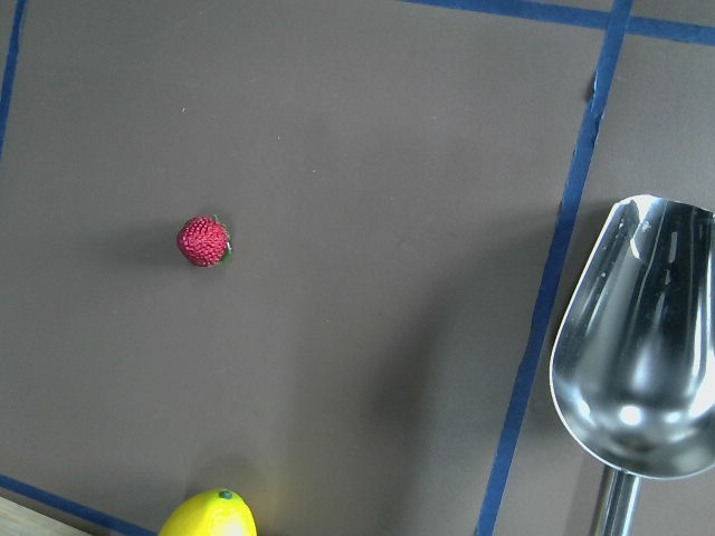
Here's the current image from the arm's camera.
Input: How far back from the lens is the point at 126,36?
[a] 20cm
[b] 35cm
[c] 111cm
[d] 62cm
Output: [b]
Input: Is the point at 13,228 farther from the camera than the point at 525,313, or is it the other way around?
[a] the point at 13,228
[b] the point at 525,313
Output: [a]
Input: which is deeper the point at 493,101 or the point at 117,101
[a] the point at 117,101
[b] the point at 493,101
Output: [a]
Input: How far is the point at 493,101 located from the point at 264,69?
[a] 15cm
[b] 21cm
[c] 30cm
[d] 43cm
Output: [a]
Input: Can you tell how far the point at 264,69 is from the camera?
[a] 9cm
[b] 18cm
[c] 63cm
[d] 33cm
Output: [d]
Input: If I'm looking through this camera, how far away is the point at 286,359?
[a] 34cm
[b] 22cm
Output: [a]
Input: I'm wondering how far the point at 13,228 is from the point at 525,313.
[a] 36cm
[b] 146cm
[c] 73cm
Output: [a]
